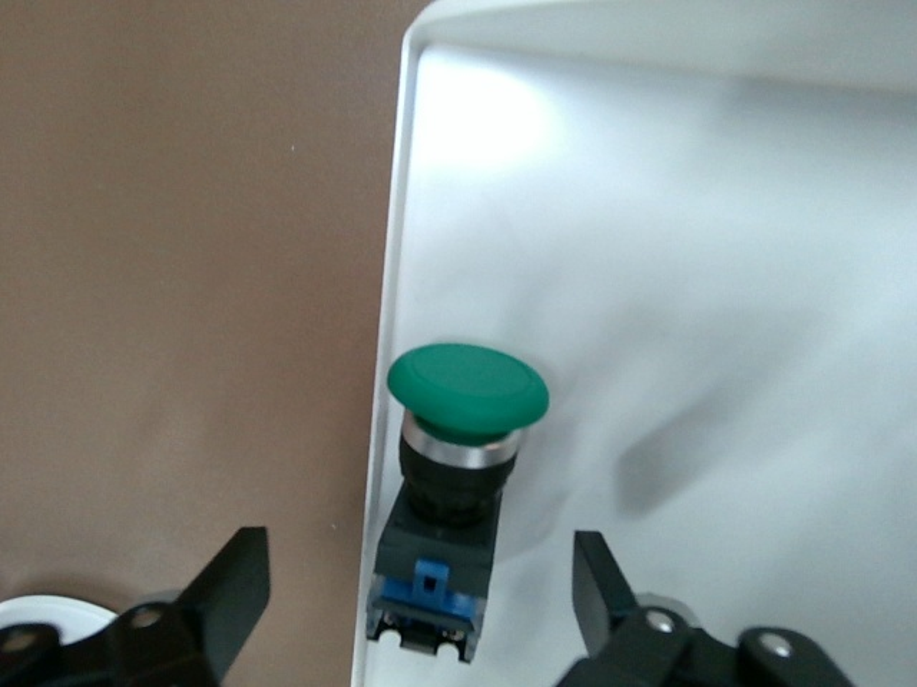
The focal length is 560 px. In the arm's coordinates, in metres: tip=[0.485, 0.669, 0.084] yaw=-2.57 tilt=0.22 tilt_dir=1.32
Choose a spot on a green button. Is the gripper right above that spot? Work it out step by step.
Green button: at (469, 394)
Going straight down, the gripper lands at: (439, 508)
Gap right in the picture: about 0.009 m
Gap up in the picture: about 0.037 m
Picture right, in the arm's axes = (cos(yaw), sin(yaw)) = (cos(-2.57), sin(-2.57)) = (-0.841, -0.541)
Picture up, in the arm's axes = (-sin(yaw), cos(yaw)) = (0.541, -0.841)
Move = gap right * picture right + gap up * picture up = 0.009 * (-0.841, -0.541) + 0.037 * (0.541, -0.841) = (0.012, -0.036) m
New position = tip + move = (0.485, 0.669) + (0.012, -0.036) = (0.497, 0.633) m
Distance to move = sqrt(0.012^2 + (-0.036)^2) = 0.038 m
Lined up (within 0.02 m)? 0.038 >= 0.02, so no
